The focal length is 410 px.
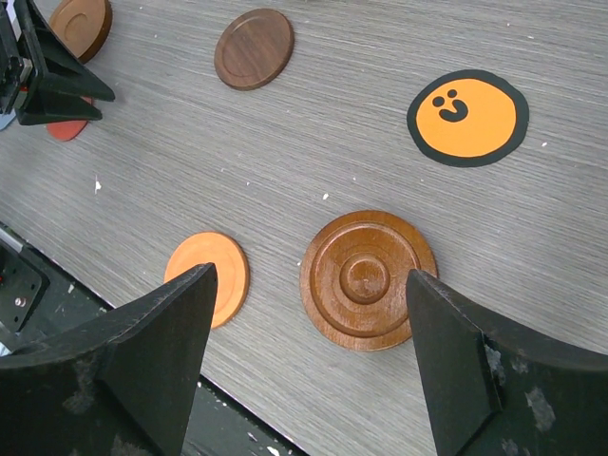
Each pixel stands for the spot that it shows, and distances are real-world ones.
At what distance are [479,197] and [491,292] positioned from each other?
7.1 cm

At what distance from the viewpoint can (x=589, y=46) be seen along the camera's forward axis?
297 millimetres

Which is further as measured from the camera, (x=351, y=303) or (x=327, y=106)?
(x=327, y=106)

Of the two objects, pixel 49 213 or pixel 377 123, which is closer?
pixel 377 123

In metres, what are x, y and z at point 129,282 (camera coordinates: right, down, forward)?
(-0.178, 0.056, 0.423)

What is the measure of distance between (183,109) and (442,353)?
40.8cm

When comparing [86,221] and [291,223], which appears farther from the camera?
[86,221]

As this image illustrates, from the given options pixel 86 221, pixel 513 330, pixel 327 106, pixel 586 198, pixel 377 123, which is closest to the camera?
pixel 513 330

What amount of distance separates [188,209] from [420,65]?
25.4 cm

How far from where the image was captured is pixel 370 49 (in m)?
0.370

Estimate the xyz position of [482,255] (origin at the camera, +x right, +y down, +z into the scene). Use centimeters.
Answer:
(13.1, 2.0, 29.7)

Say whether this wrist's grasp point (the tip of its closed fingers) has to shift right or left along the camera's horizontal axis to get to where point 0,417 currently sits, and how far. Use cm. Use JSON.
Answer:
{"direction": "left", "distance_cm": 4.1}

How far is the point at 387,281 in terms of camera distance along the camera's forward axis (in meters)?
0.313

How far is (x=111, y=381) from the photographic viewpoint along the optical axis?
7.6 cm

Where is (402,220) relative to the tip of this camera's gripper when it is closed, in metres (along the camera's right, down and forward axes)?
(0.075, -0.023, 0.167)

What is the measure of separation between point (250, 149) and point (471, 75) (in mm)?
206

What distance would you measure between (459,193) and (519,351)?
0.259 metres

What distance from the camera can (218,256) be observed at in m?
0.379

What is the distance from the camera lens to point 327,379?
323 millimetres

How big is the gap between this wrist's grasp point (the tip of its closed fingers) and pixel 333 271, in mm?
182

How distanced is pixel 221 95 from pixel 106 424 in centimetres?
39.4

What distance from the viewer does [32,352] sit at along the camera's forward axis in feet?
0.236

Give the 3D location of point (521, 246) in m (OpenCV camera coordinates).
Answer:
(0.155, 0.013, 0.288)

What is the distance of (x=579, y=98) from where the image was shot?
29.3 centimetres

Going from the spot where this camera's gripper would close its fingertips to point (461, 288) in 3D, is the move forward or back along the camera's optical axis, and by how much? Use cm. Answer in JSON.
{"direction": "forward", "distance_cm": 14.9}

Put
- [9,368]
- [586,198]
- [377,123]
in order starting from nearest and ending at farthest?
[9,368] → [586,198] → [377,123]

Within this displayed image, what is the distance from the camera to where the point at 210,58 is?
0.443 meters
